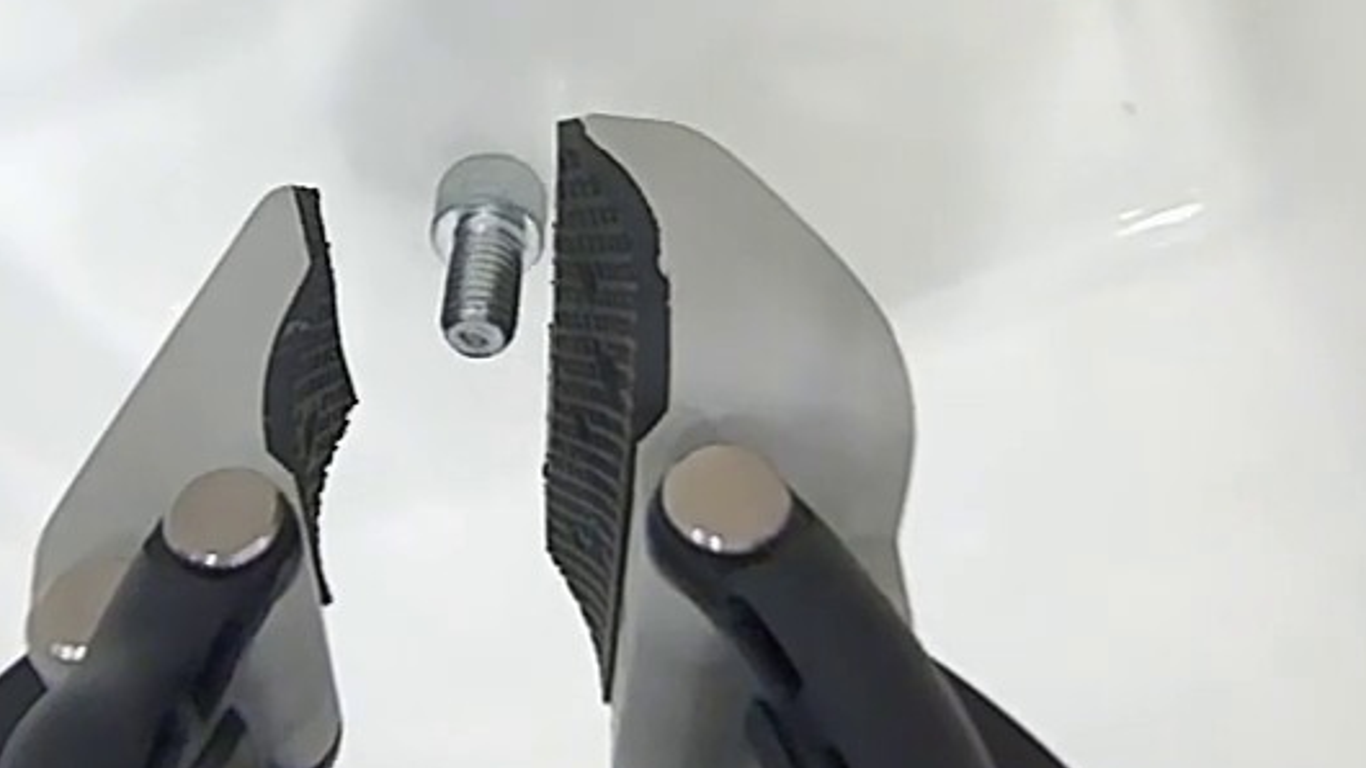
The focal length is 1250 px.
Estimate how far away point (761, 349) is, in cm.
9.8
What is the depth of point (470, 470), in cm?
17.8
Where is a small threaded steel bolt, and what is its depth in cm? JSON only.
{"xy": [478, 259], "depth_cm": 13.2}
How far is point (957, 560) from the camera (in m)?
0.185
